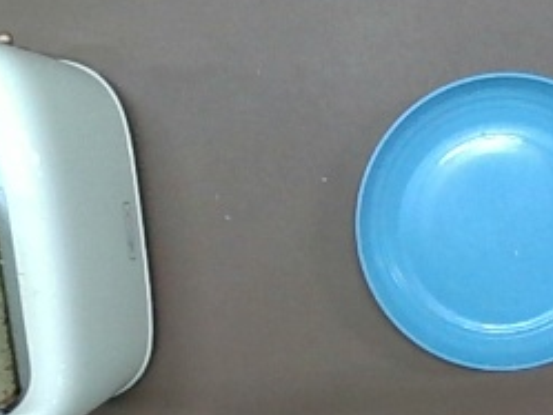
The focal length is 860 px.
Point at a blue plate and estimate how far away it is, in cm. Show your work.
Position in the image: (505, 196)
Opposite edges: (504, 74), (504, 369)
Size in the image = 369 - 74 = 295 px
Actual size ~ 19.9 cm
Depth = focal length * actual size / size in the image = 860 * 19.9 / 295 = 58.0 cm
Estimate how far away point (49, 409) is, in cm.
46.1
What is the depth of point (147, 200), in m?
0.602
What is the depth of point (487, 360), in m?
0.598
